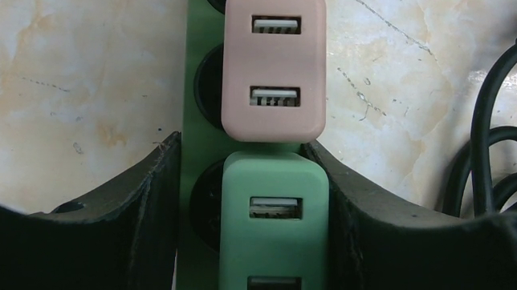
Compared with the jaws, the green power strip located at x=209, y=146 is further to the left in the image.
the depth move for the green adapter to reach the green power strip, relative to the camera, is farther
